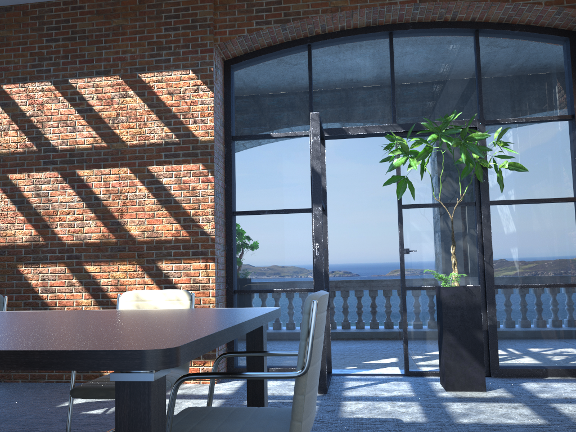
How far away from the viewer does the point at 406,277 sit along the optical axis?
504cm

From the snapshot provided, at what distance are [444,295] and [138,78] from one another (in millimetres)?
3675

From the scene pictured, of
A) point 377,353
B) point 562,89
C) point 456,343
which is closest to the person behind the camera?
point 456,343

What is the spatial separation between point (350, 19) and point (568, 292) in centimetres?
345

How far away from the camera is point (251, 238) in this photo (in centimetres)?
530

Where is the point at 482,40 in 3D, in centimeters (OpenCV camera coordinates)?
(201, -201, 513)

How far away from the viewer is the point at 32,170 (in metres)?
5.19

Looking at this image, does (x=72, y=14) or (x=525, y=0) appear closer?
(x=525, y=0)

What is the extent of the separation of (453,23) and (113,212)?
3.96 meters

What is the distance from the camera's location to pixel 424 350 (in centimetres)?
496

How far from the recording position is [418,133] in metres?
4.72

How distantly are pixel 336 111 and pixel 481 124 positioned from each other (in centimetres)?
147

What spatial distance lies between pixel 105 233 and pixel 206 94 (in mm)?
1724

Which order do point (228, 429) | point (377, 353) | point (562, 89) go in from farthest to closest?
1. point (377, 353)
2. point (562, 89)
3. point (228, 429)

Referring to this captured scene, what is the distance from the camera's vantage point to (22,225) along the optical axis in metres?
5.15

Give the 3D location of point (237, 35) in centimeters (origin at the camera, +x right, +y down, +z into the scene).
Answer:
(-51, -203, 504)

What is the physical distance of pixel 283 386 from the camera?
179 inches

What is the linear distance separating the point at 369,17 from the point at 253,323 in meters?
4.01

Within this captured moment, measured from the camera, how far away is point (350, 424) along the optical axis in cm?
333

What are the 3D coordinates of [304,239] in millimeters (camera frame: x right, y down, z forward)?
(168, 42, 5216)

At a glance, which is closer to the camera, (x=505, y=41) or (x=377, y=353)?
(x=505, y=41)

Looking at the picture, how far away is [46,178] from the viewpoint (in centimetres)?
516

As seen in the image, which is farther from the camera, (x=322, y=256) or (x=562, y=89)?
(x=562, y=89)
